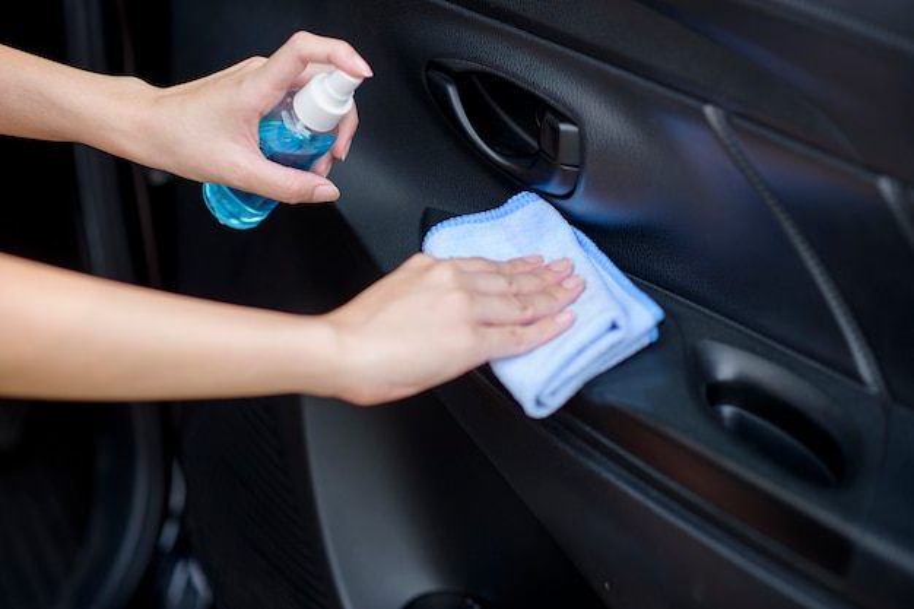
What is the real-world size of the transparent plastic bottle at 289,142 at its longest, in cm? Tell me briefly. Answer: End to end, the transparent plastic bottle at 289,142 spans about 12.3cm.
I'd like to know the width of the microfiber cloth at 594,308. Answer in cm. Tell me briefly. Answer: The estimated width of the microfiber cloth at 594,308 is 11.7cm.
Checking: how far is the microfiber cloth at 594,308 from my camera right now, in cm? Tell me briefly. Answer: The camera sees the microfiber cloth at 594,308 at a depth of 104.9cm.
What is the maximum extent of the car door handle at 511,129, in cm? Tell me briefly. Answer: The length of the car door handle at 511,129 is about 12.3cm.
